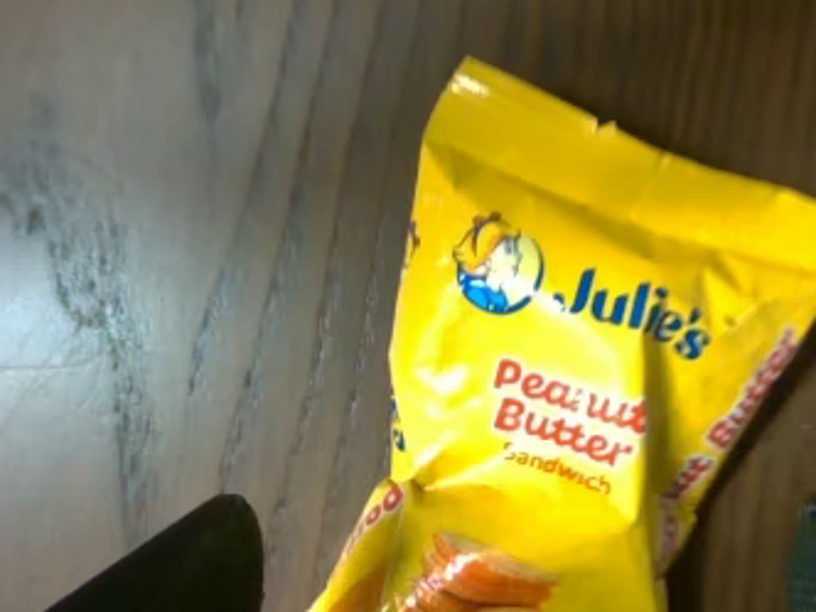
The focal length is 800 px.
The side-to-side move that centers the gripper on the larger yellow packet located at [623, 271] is 1.5 cm right.
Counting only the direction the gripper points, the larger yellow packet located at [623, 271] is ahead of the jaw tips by 2.7 cm.
